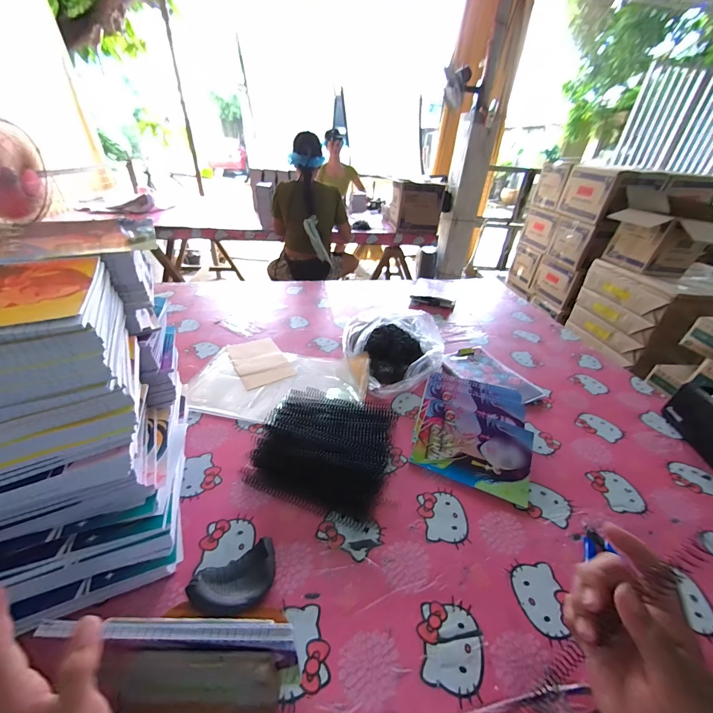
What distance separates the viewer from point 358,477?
1.671 feet

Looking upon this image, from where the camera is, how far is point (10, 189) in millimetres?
1372

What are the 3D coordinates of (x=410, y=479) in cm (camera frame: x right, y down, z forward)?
(9.3, 21.1, 53.2)

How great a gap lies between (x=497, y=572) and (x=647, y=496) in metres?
0.326

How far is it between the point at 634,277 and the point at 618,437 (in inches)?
63.70

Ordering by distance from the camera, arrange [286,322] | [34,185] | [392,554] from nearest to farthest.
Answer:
[392,554] < [286,322] < [34,185]

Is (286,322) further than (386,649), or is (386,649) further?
(286,322)

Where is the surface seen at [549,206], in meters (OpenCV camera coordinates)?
(1.445, -1.123, 2.315)

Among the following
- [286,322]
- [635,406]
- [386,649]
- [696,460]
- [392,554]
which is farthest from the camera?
[286,322]

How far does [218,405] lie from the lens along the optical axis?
2.148 feet

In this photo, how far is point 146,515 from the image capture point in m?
0.360

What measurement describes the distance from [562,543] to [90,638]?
0.550m

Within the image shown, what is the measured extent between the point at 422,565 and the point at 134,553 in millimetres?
360

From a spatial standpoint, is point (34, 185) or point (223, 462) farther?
point (34, 185)

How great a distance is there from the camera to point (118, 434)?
0.991ft

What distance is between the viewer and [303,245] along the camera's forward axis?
1.741 metres

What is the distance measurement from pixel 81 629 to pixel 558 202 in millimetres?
2907

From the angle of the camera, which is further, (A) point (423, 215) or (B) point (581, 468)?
(A) point (423, 215)

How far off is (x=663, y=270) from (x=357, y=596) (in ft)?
7.662

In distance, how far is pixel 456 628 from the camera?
0.370 meters

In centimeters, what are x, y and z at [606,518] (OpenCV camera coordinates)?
(39.5, 25.6, 48.8)

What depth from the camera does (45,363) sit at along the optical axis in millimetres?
240

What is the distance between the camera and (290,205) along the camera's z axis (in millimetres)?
1652
